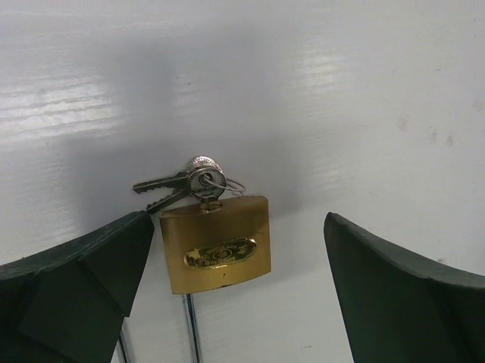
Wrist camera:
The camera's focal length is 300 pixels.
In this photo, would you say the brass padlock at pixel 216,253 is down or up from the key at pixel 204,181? down
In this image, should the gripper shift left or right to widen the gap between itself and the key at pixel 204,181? right
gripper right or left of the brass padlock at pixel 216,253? right
